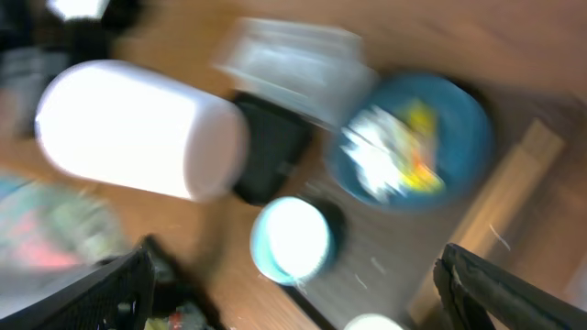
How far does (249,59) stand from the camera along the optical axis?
698mm

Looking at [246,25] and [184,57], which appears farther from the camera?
[184,57]

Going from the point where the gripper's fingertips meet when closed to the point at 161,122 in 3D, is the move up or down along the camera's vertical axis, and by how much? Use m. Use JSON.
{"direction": "up", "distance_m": 0.056}

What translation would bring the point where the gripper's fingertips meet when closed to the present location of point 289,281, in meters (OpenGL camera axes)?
(-0.002, -0.142, -0.348)

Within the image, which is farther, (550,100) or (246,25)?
(246,25)

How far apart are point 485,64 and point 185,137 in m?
0.456

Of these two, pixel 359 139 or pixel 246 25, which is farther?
pixel 246 25

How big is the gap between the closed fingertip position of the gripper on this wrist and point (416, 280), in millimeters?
327

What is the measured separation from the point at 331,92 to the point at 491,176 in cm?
25.6

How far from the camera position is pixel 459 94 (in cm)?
38.5

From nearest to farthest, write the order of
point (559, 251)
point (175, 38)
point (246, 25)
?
1. point (559, 251)
2. point (246, 25)
3. point (175, 38)

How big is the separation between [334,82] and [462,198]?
0.837ft

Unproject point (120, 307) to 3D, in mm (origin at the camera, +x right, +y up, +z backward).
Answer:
(-46, -39, -80)

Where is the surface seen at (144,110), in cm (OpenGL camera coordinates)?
(-7.8, 2.8, -15.8)

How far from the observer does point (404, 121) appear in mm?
443

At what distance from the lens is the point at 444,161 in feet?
1.301

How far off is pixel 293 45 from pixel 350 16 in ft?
0.460

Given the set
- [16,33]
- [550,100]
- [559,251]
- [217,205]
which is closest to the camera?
[16,33]

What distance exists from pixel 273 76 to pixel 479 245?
0.521 metres

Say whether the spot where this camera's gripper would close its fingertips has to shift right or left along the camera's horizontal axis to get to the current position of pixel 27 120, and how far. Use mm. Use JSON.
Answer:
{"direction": "left", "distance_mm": 175}

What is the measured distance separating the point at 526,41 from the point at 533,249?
0.288 metres

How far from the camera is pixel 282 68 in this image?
68.1 cm

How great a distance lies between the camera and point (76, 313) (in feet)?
0.206

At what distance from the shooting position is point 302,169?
530 millimetres

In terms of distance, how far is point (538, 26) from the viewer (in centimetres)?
41.2

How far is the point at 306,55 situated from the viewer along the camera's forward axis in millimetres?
629

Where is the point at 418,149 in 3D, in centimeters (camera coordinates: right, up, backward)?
(17.6, 1.9, -40.9)
